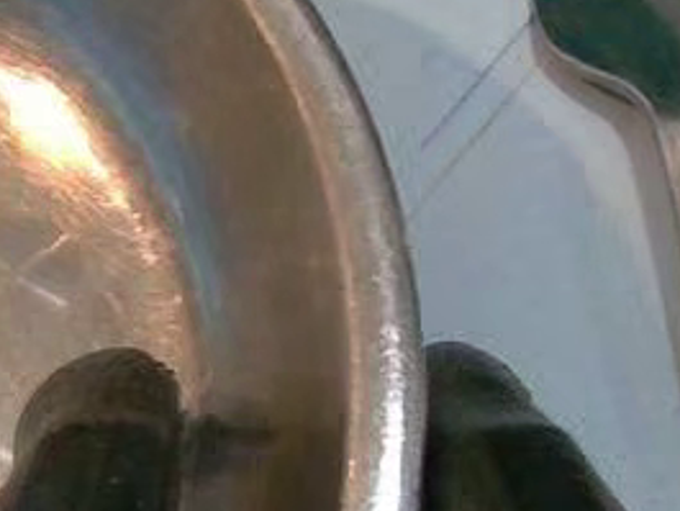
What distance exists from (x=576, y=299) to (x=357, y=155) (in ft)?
0.142

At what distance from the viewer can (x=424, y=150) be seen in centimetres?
13.3

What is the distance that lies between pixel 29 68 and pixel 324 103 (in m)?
0.053

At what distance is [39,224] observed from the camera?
0.122 meters

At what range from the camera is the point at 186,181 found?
4.47 inches

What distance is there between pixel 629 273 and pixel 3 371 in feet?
0.231

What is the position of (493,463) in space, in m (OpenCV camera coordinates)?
(0.010, 0.014, 0.072)

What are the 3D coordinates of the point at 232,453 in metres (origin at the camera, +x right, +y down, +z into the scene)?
(-0.010, 0.019, 0.098)

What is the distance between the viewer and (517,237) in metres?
0.124

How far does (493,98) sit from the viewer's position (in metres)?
0.135

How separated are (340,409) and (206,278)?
3.5cm

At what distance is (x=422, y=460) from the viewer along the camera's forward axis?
0.074 metres

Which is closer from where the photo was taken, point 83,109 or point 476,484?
point 476,484

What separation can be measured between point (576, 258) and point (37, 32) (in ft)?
0.221

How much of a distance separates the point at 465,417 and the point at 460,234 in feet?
0.172

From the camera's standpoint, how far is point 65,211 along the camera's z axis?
0.400 ft

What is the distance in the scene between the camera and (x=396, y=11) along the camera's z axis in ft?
0.476

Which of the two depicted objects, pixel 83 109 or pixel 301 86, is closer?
pixel 301 86

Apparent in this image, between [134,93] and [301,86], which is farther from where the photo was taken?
[134,93]

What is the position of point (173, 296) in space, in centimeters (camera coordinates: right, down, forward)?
(-1.8, 0.5, 11.4)

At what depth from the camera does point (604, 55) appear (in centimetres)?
13.0
